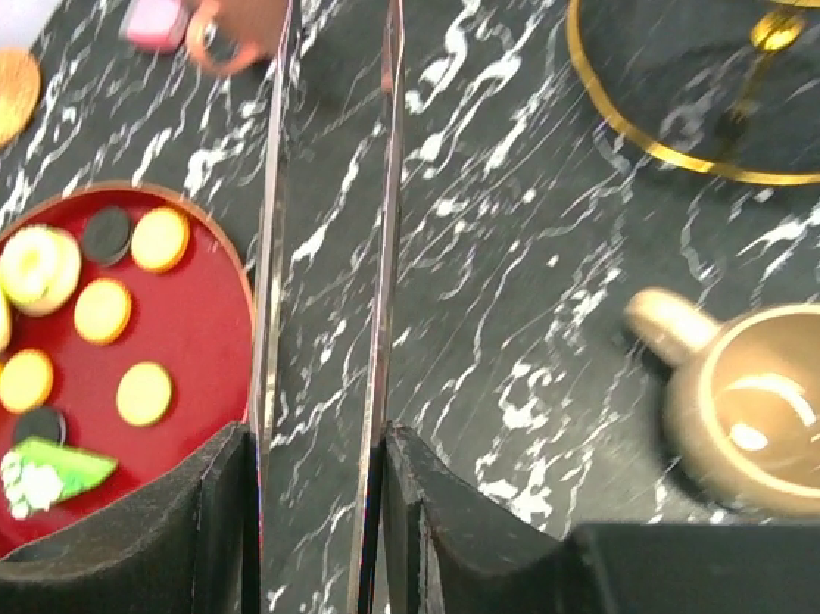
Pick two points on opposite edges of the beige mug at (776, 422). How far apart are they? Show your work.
Real span ≈ 9.1 cm
Edge pixels: (769, 509), (787, 306)
Span in pixels = √((787 - 769)² + (509 - 306)²) = 204 px
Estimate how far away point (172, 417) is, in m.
0.467
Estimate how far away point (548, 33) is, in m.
0.445
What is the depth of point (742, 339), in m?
0.293
